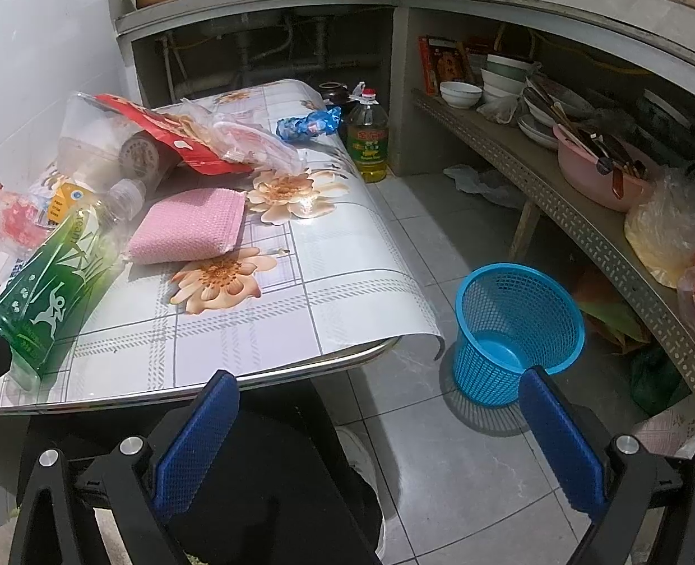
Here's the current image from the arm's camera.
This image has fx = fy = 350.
Q1. Assess if the oil bottle at [369, 137] is at a larger distance from the camera than the shelf at [604, 237].
A1. yes

Q2. Assess if the point at [149, 454] is at a larger distance from the camera than the blue wrapper at [310, 123].
A2. no

Q3. Assess if the point at [339, 163] is at a larger distance from the camera than the point at [580, 229].
A3. no

